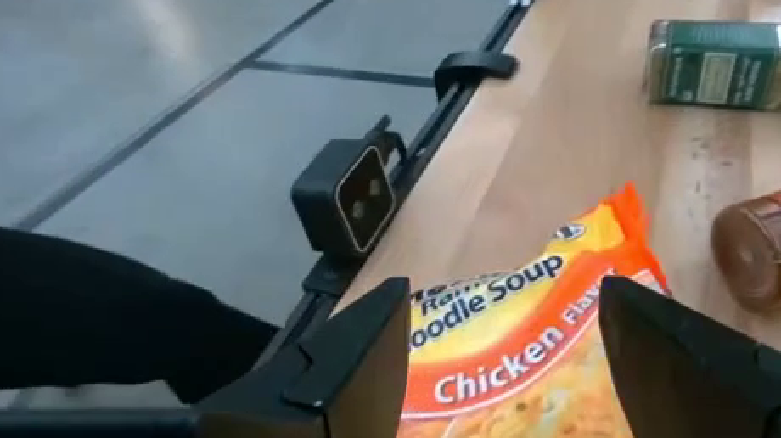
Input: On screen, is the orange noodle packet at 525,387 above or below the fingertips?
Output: In the shot, the orange noodle packet at 525,387 is below the fingertips.
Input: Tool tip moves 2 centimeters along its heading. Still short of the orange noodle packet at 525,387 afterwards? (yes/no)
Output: Yes.
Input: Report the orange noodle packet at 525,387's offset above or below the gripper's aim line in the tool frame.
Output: You'd move 5.7 centimeters down.
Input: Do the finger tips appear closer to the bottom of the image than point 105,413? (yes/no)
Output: No.
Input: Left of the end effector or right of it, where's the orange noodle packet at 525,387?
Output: Looks like right.
